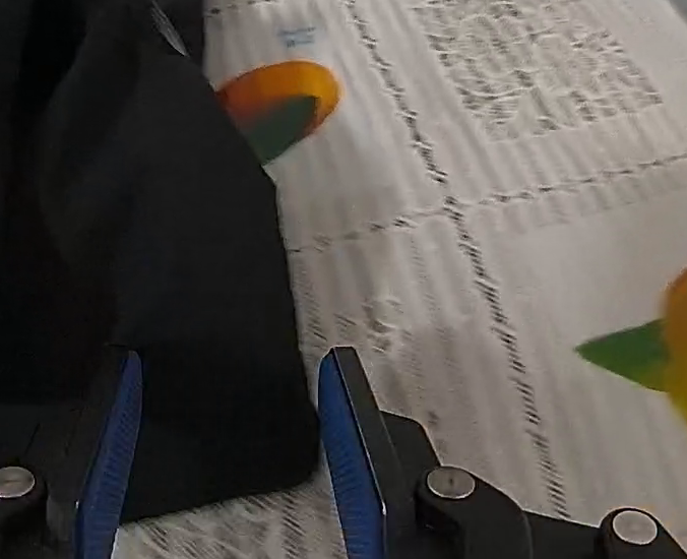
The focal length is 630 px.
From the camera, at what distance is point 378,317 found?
169 mm

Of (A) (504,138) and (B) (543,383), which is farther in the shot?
(A) (504,138)

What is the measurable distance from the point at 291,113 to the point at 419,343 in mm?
93

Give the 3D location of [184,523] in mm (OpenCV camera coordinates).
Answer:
(-36, 60, 141)

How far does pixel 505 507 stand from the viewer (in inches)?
2.98

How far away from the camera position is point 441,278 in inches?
6.86

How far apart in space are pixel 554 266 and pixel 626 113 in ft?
0.25

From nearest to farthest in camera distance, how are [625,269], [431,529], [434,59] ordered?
1. [431,529]
2. [625,269]
3. [434,59]

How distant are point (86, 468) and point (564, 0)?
0.25m

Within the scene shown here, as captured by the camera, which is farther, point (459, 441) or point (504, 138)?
point (504, 138)

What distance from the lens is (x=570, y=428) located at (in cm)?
15.2

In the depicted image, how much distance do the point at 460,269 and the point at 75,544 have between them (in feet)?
0.43

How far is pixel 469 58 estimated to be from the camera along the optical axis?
0.22m

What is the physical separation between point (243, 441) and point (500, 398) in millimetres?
67

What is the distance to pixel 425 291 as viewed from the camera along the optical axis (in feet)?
0.57

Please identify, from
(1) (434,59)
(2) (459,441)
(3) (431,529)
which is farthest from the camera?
(1) (434,59)

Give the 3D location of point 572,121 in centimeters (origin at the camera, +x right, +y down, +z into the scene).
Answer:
(8.1, -5.2, 20.5)

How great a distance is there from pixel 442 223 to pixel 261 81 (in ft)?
0.28

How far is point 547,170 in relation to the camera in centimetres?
19.4

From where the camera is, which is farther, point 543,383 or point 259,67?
point 259,67

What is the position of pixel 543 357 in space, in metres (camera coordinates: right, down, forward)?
(0.054, 0.021, 0.162)

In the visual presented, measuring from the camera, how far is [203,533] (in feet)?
0.46

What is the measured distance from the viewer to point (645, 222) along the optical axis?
0.599 ft
